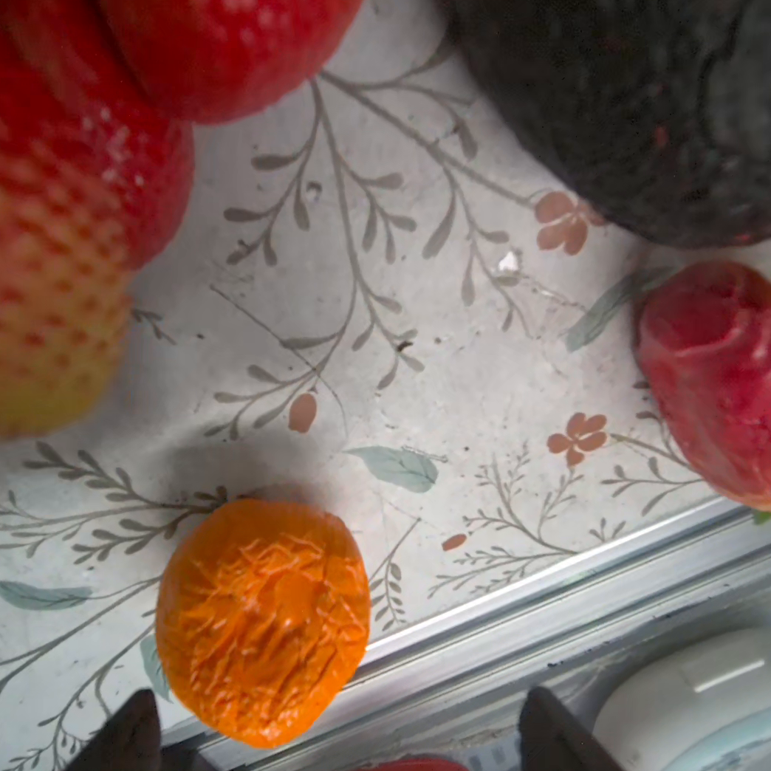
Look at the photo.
Measured against the dark avocado, does the small orange at (266, 602) sit left or right in the frame?
[A] left
[B] right
Answer: [A] left
in the photo, does the small orange at (266, 602) have to go down or up to get to the dark avocado?
[A] down
[B] up
Answer: [B] up
Is a gripper opening of 20 mm too small to fit around the small orange at (266, 602)?
[A] No
[B] Yes
Answer: [B] Yes
Does the small orange at (266, 602) have to move farther from or closer to the camera to get to the dark avocado?
[A] closer
[B] farther
Answer: [A] closer
